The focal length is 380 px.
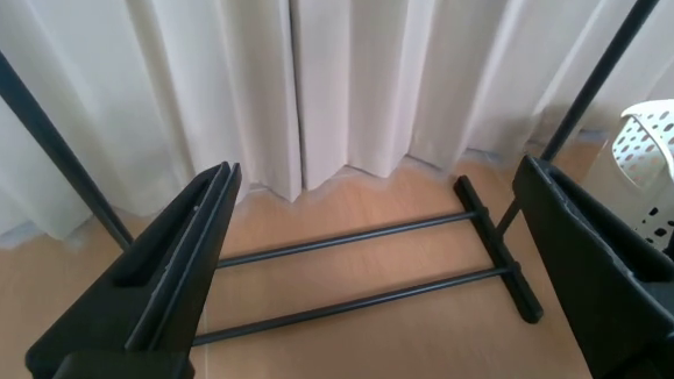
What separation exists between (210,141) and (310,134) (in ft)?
0.678

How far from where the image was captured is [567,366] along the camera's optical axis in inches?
30.10

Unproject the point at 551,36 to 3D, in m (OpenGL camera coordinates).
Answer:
(0.473, 0.339, -0.823)

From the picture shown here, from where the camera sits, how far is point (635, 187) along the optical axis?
0.685 meters

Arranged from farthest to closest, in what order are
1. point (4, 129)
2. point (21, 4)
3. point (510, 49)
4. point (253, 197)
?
point (253, 197) > point (510, 49) > point (4, 129) > point (21, 4)

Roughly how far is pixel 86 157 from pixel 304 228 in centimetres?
49.9

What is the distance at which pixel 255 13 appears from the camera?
60.8 cm

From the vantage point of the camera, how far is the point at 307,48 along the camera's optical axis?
666mm

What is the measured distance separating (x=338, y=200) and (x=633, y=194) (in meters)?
0.651

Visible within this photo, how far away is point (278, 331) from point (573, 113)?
693mm

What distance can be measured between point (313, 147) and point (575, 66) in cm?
68.2

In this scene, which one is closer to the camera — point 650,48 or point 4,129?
point 4,129

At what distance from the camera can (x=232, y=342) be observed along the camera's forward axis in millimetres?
796

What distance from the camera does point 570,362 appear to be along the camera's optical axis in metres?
0.772

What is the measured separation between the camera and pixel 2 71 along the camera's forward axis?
362 millimetres

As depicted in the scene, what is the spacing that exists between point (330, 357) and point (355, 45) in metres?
0.630

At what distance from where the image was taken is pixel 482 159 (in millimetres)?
1145

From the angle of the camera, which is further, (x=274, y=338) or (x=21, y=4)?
(x=274, y=338)

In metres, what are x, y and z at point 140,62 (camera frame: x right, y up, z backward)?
(-0.335, 0.218, -0.653)

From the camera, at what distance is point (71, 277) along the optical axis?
891 mm

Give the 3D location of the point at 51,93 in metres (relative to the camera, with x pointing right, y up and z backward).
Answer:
(-0.497, 0.168, -0.671)

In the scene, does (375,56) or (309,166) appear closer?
(375,56)

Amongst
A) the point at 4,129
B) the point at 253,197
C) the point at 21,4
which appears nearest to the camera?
the point at 21,4
